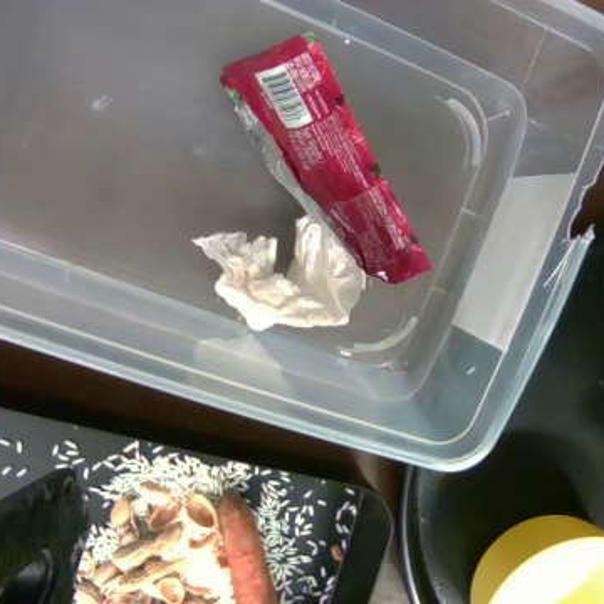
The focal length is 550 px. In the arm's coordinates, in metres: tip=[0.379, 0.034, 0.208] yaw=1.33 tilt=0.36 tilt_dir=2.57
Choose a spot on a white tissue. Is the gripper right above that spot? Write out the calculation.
White tissue: pixel (307, 299)
Going straight down, the gripper lands at: (309, 328)
Error right in the image ~ 0.000 m
Error up in the image ~ 0.014 m
Image right, in the arm's axes = (cos(yaw), sin(yaw)) = (cos(1.33), sin(1.33)) = (0.238, 0.971)
Image up, in the arm's axes = (-sin(yaw), cos(yaw)) = (-0.971, 0.238)
Move = error right * image right + error up * image up = 0.000 * (0.238, 0.971) + 0.014 * (-0.971, 0.238) = (-0.014, 0.003) m
Target = tip + move = (0.379, 0.034) + (-0.014, 0.003) = (0.365, 0.037) m
Length of the move = sqrt((-0.014)**2 + 0.003**2) = 0.014 m
Lined up (within 0.02 m)? 0.014 < 0.02, so yes
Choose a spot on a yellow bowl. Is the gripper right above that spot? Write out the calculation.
Yellow bowl: pixel (552, 561)
Going straight down, the gripper lands at: (309, 328)
Error right in the image ~ 0.136 m
Error up in the image ~ -0.133 m
Image right, in the arm's axes = (cos(yaw), sin(yaw)) = (cos(1.33), sin(1.33)) = (0.238, 0.971)
Image up, in the arm's axes = (-sin(yaw), cos(yaw)) = (-0.971, 0.238)
Move = error right * image right + error up * image up = 0.136 * (0.238, 0.971) + (-0.133) * (-0.971, 0.238) = (0.162, 0.100) m
Target = tip + move = (0.379, 0.034) + (0.162, 0.100) = (0.541, 0.134) m
Length of the move = sqrt(0.162**2 + 0.100**2) = 0.190 m
Lined up (within 0.02 m)? 0.190 >= 0.02, so no
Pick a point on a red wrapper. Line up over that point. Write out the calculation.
Red wrapper: pixel (281, 81)
Going straight down, the gripper lands at: (309, 328)
Error right in the image ~ -0.014 m
Error up in the image ~ 0.122 m
Image right, in the arm's axes = (cos(yaw), sin(yaw)) = (cos(1.33), sin(1.33)) = (0.238, 0.971)
Image up, in the arm's axes = (-sin(yaw), cos(yaw)) = (-0.971, 0.238)
Move = error right * image right + error up * image up = -0.014 * (0.238, 0.971) + 0.122 * (-0.971, 0.238) = (-0.122, 0.015) m
Target = tip + move = (0.379, 0.034) + (-0.122, 0.015) = (0.257, 0.049) m
Length of the move = sqrt((-0.122)**2 + 0.015**2) = 0.123 m
Lined up already (within 0.02 m)? 0.123 >= 0.02, so no
